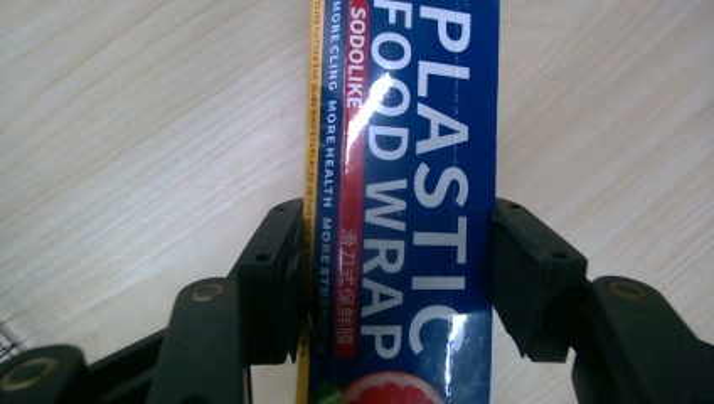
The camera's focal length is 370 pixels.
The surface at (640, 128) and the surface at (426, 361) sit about 231 millimeters from each other.
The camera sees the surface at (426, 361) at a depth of 87 millimeters.
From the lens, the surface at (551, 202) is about 221 millimeters away.
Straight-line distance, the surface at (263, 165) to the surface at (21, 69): 127 millimeters.
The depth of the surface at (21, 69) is 181 millimeters.
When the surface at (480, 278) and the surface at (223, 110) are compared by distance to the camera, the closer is the surface at (480, 278).
